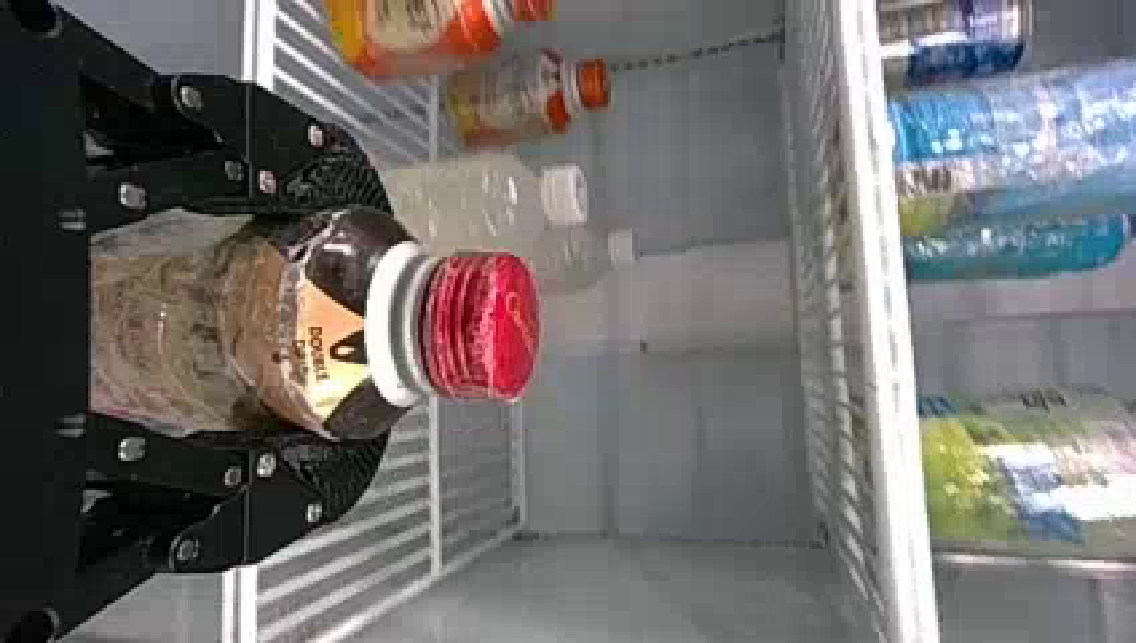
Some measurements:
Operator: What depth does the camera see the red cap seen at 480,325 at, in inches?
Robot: ~5.6 in
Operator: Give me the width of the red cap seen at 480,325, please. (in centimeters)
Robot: ~3.1 cm
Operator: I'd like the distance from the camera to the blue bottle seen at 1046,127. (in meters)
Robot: ~0.233 m
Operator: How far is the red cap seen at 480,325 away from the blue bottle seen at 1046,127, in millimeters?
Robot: ~244 mm
